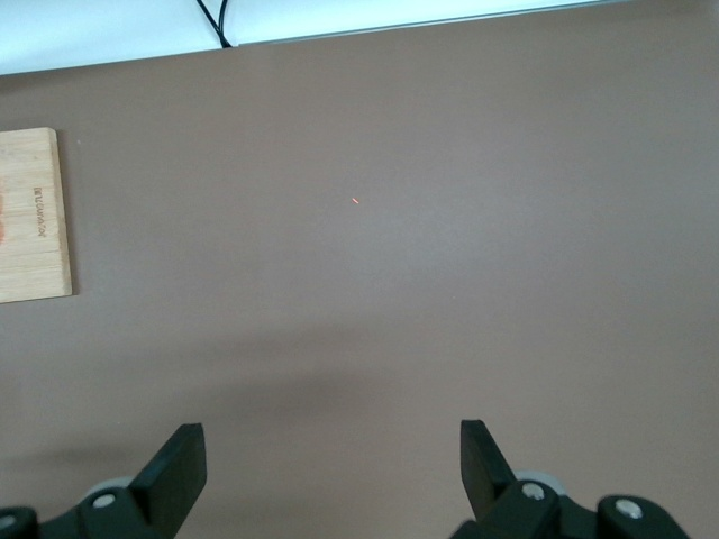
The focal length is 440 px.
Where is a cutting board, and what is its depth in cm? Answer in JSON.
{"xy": [34, 238], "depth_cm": 60.5}
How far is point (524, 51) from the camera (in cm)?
61.2
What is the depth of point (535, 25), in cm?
61.3
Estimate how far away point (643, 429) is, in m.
0.60
